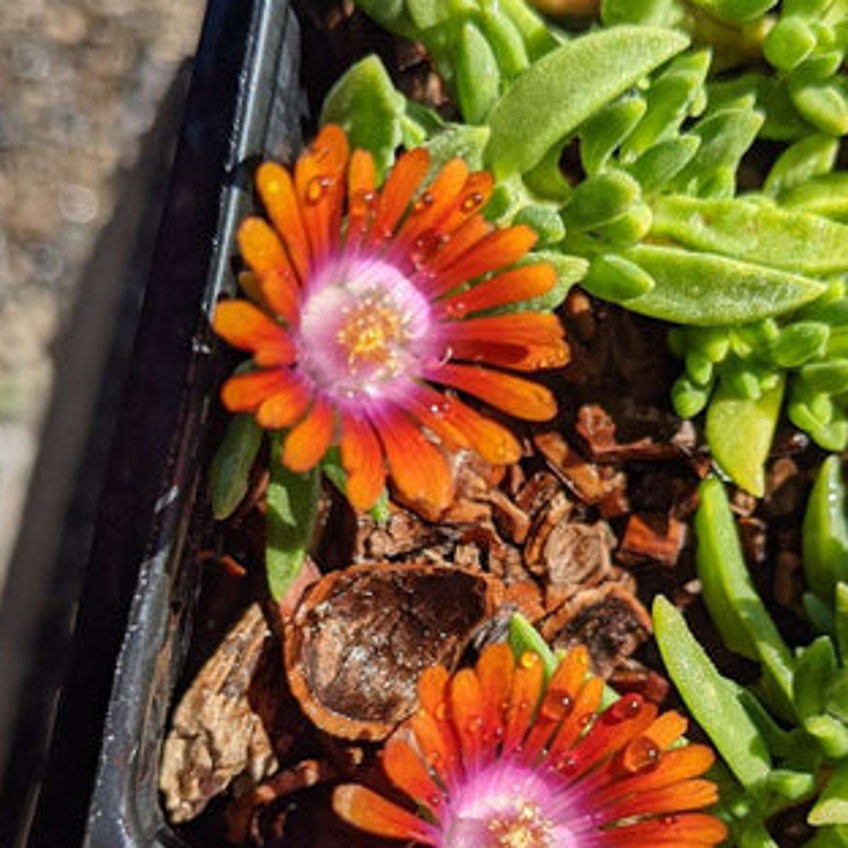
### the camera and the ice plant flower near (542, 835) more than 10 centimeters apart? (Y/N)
Y

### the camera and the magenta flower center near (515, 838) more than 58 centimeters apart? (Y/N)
N

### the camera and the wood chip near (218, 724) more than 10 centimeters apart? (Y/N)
Y

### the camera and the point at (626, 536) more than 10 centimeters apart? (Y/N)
Y

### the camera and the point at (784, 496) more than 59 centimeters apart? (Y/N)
N

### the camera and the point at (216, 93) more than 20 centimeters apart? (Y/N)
Y

